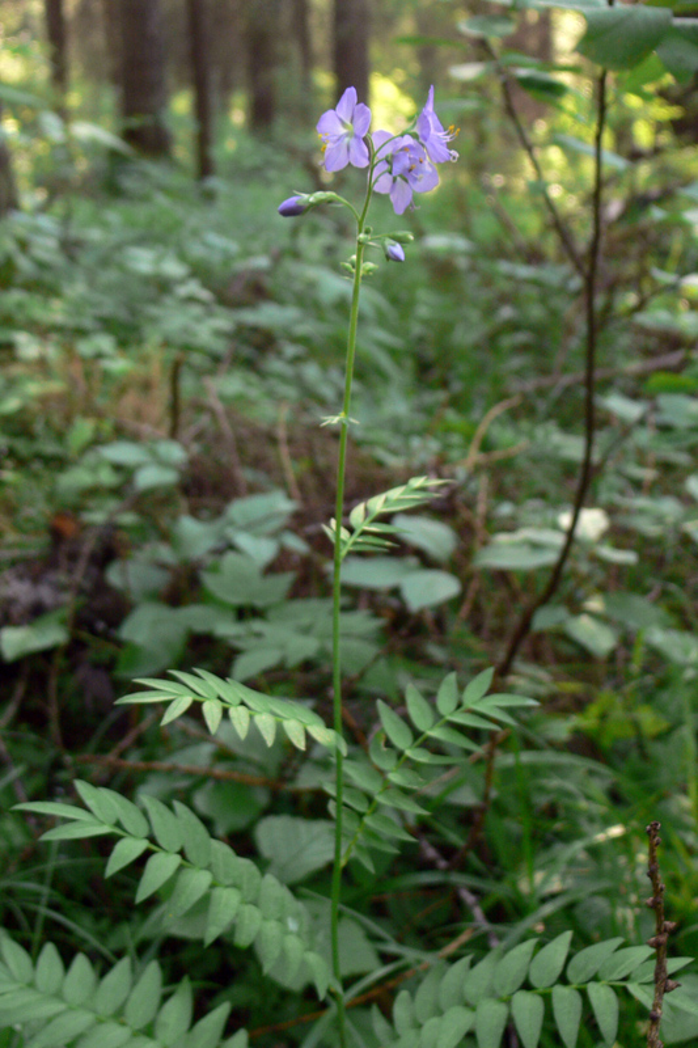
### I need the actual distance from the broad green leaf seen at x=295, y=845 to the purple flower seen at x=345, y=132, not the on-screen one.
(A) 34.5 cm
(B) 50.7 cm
A

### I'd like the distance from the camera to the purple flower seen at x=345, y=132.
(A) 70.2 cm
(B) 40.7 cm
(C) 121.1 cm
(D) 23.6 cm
B

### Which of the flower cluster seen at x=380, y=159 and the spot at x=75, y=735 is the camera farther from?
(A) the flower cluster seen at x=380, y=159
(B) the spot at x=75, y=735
B

